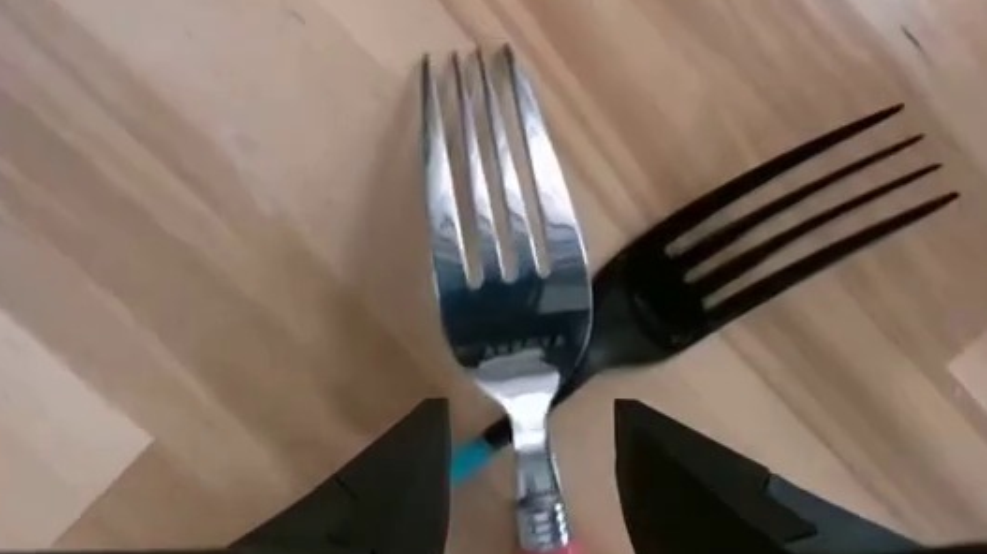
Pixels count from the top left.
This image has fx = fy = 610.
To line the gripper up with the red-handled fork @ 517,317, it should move 4 mm left and 17 mm up.
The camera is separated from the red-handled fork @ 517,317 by 110 mm.
